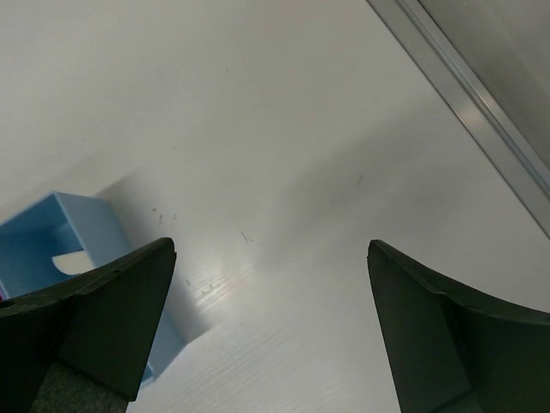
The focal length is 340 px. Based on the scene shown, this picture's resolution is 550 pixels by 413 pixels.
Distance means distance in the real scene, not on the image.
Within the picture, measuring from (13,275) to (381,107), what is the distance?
358 mm

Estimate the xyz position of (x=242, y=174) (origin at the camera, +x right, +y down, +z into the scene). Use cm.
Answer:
(-3.9, -2.9, 33.0)

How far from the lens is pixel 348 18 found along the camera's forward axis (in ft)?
1.106

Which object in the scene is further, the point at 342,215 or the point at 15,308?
the point at 342,215

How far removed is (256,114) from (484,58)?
235 mm

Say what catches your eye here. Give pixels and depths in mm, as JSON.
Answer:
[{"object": "light blue bin", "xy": [51, 232], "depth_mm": 327}]

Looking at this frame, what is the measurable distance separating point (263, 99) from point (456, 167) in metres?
0.199

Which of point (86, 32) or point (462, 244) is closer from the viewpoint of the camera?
point (462, 244)

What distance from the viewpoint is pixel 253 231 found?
0.326 meters

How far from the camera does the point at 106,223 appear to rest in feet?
1.023

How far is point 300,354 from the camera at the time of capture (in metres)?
0.315

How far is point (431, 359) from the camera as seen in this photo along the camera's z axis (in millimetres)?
85

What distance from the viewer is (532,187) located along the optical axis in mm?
321

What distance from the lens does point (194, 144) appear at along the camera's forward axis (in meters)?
0.334

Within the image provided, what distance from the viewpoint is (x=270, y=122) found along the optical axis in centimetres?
33.3

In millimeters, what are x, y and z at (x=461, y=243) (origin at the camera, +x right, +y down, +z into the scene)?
(170, 38, 317)

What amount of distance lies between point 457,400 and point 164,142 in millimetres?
322

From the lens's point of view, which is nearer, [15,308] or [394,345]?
[15,308]
